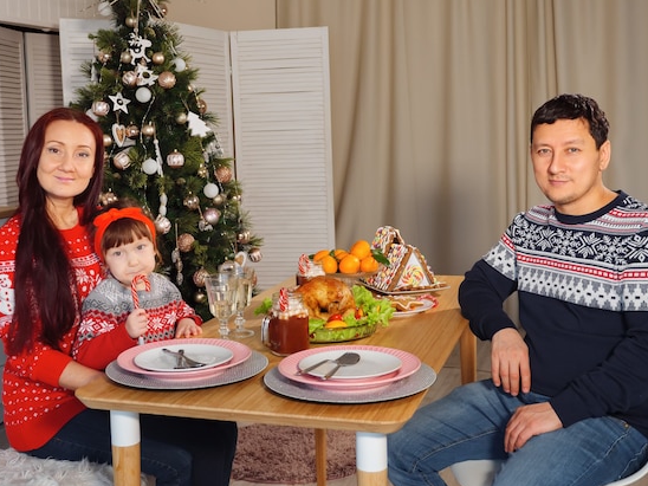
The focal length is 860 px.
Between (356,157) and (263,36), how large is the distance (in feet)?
3.09

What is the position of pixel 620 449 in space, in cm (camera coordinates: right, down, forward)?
(58, 40, 166)

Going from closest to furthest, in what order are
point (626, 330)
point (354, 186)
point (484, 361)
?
1. point (626, 330)
2. point (484, 361)
3. point (354, 186)

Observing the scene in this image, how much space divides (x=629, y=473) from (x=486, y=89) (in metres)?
3.49

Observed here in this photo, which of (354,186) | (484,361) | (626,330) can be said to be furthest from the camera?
(354,186)

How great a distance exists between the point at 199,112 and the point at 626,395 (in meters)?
2.34

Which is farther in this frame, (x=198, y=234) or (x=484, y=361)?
(x=484, y=361)

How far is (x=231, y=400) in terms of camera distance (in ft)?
4.79

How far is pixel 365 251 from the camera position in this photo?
254 centimetres

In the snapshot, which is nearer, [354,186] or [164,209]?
[164,209]

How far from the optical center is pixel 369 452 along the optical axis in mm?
1390

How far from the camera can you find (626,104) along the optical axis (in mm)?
4617

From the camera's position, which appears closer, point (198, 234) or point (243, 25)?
point (198, 234)

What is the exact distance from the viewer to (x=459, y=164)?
497cm

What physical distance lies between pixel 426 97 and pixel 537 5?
795 mm

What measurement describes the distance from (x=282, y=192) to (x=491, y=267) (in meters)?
2.88

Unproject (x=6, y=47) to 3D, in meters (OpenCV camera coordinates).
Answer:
(-1.47, -0.90, 3.97)

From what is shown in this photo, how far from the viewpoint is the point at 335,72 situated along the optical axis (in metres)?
5.17

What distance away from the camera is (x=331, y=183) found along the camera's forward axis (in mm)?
4754

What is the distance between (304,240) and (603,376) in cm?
325

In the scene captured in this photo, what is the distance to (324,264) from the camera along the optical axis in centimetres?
251

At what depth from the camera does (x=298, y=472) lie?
2.93 meters

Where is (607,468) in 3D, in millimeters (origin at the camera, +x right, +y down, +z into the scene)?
(540, 431, 1634)
